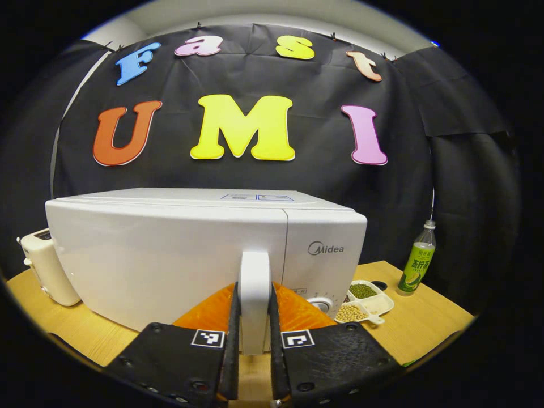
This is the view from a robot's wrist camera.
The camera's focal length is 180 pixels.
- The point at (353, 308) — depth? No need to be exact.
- 27 cm
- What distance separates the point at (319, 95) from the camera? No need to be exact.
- 56 cm
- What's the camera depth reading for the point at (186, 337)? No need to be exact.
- 6 cm
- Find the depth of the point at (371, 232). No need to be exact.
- 60 cm
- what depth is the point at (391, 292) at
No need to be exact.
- 31 cm
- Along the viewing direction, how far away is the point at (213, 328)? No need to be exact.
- 7 cm
